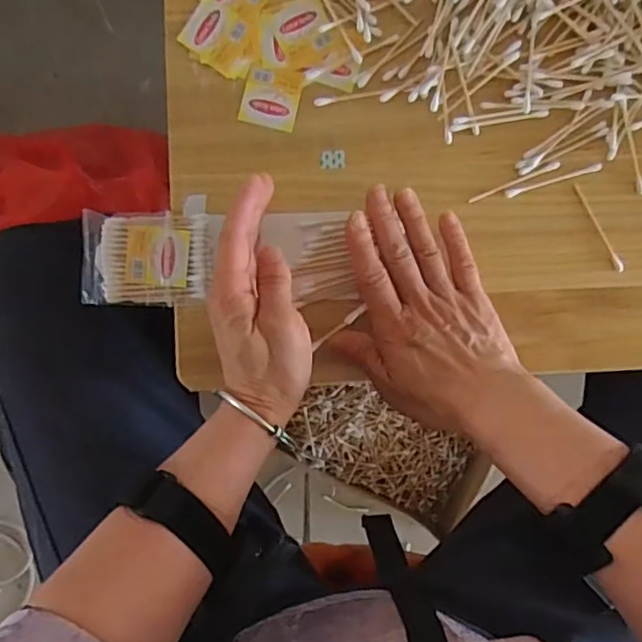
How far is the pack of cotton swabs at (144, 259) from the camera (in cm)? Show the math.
Opposite edges: (82, 258), (206, 258)
True size ≈ 8.7 cm
Size in pixels = 206 - 82 = 124 px
Focal length ≈ 610 px
Distance from the camera = focal length * true size / size in pixels = 610 * 8.7 / 124 = 42.8 cm
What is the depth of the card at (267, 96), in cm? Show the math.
Opposite edges: (279, 69), (265, 127)
True size ≈ 4.4 cm
Size in pixels = sqrt((279 - 265)^2 + (127 - 69)^2) = 60 px
Distance from the camera = focal length * true size / size in pixels = 610 * 4.4 / 60 = 44.7 cm
